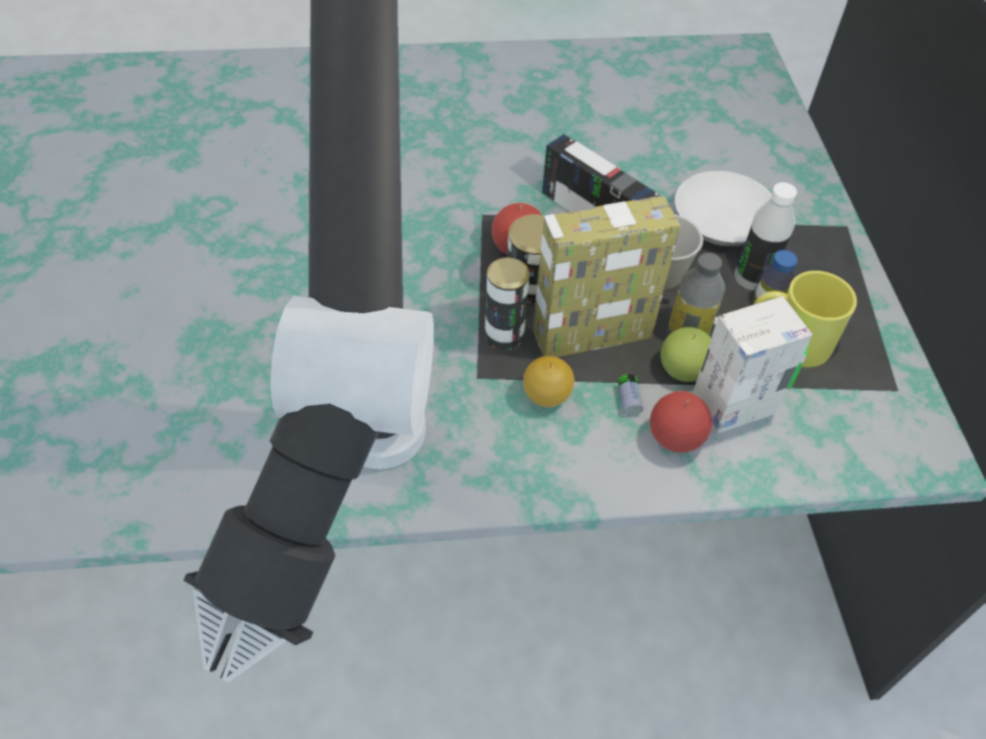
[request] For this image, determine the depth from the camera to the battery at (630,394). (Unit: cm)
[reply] 121 cm.
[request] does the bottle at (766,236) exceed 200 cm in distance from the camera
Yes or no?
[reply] No.
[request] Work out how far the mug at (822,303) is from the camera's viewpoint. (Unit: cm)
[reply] 129 cm.
